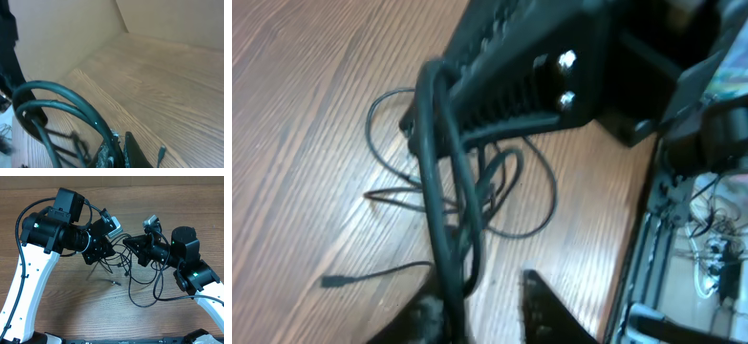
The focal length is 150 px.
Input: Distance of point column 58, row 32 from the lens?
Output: 81.4 centimetres
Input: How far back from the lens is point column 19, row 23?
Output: 72.5 centimetres
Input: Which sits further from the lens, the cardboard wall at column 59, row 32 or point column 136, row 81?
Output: The cardboard wall at column 59, row 32
